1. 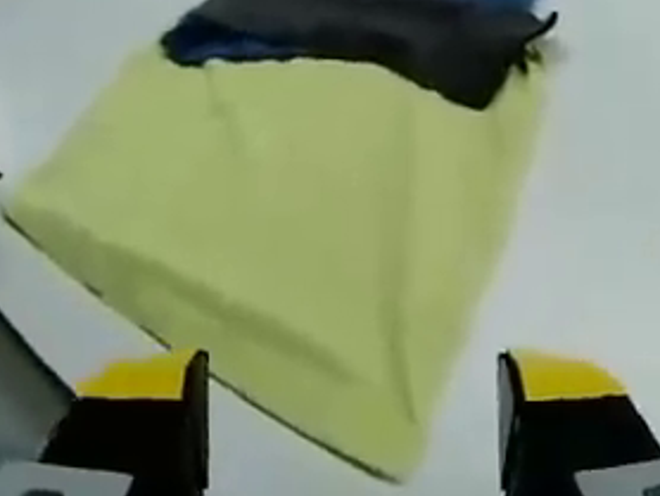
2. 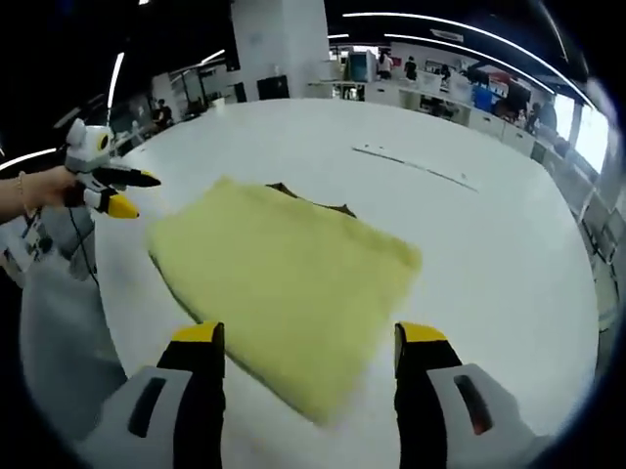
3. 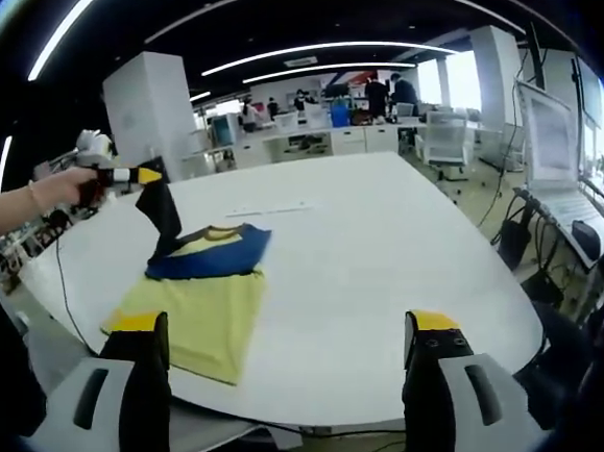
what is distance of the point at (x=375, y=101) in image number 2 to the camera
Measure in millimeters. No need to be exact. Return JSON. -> {"value_mm": 1836}
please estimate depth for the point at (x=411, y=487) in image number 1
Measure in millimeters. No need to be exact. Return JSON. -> {"value_mm": 169}
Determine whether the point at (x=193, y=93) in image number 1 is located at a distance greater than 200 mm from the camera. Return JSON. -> {"value": true}
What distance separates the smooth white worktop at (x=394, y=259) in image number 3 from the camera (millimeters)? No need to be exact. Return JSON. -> {"value_mm": 420}
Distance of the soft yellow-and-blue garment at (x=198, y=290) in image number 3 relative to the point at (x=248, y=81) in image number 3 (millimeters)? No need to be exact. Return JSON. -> {"value_mm": 7315}
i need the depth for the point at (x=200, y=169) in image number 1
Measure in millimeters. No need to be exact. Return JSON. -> {"value_mm": 302}
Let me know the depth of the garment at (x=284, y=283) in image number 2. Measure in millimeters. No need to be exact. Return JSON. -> {"value_mm": 209}
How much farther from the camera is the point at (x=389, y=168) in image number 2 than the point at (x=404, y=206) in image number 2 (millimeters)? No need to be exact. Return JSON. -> {"value_mm": 79}
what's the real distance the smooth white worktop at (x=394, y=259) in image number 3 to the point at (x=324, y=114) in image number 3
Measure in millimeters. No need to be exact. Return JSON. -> {"value_mm": 2377}
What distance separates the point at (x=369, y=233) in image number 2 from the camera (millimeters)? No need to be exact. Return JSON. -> {"value_mm": 238}
